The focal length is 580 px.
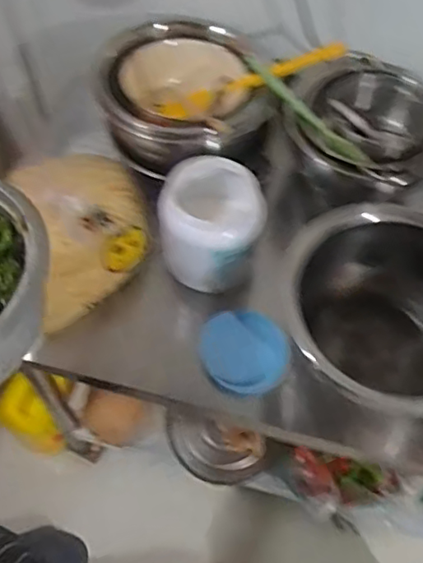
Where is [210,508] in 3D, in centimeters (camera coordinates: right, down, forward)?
(0.0, 53.0, 139.1)

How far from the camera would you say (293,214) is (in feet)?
3.69

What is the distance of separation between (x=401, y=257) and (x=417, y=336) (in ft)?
0.38

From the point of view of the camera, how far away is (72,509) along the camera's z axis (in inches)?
57.43

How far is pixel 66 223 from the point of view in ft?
2.59

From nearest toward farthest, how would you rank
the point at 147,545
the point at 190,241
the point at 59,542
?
the point at 190,241
the point at 59,542
the point at 147,545

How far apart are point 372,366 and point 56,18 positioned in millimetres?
787

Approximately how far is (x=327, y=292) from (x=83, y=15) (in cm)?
63.6

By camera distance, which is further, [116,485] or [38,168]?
[116,485]

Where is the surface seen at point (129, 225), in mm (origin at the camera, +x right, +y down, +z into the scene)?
(-115, -81, 839)

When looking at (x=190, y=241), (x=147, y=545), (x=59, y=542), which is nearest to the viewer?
(x=190, y=241)

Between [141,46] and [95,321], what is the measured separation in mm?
453

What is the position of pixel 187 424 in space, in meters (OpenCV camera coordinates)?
(-0.053, 0.326, 1.357)

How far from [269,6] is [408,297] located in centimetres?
58.6

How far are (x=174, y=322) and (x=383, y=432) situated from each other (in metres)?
0.34

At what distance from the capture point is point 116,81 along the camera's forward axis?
0.97 metres

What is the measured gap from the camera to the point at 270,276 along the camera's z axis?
838 millimetres

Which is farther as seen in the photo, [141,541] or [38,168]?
[141,541]

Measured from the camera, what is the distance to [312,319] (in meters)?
0.88

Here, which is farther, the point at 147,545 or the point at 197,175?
the point at 147,545

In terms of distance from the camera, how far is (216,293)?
881mm

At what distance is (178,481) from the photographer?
141.3 cm

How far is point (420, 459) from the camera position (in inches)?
30.89
